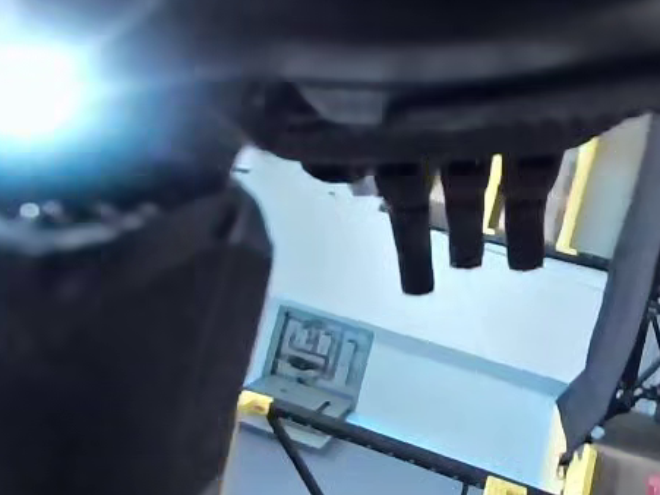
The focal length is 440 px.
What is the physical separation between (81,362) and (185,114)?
0.099 feet

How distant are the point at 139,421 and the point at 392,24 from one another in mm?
54

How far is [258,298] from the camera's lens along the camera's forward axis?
0.066 meters

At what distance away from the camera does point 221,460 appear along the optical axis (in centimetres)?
6.7

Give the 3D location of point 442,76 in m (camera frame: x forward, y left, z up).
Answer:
(0.052, -0.014, 0.020)

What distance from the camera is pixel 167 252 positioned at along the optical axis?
5.4 centimetres

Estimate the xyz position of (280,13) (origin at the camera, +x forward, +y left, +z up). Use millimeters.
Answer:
(48, 5, 25)

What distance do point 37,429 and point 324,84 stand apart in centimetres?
4.8

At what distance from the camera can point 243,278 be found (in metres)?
0.062

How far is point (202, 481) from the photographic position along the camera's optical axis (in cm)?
6.3

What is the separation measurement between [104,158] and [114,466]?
3.5 centimetres

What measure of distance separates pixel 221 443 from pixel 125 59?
5.1 cm

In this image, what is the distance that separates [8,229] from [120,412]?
2.2 cm

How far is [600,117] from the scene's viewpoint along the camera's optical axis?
5.6 cm

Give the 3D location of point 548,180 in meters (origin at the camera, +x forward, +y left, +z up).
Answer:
(0.107, -0.056, 0.017)

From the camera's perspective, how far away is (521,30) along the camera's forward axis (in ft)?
0.153

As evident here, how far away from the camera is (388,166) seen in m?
0.092

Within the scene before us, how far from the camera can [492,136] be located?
0.201 ft
